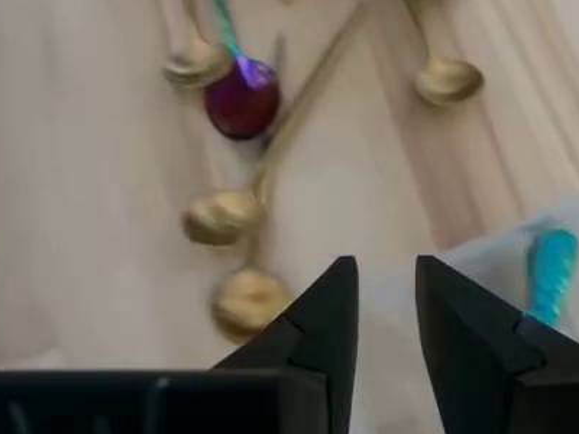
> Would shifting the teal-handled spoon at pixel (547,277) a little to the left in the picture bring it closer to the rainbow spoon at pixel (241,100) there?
yes
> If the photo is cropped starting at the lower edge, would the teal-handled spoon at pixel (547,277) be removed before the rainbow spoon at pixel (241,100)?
yes
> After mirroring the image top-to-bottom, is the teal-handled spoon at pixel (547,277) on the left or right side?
right
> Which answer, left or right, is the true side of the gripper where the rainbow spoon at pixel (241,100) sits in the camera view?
left
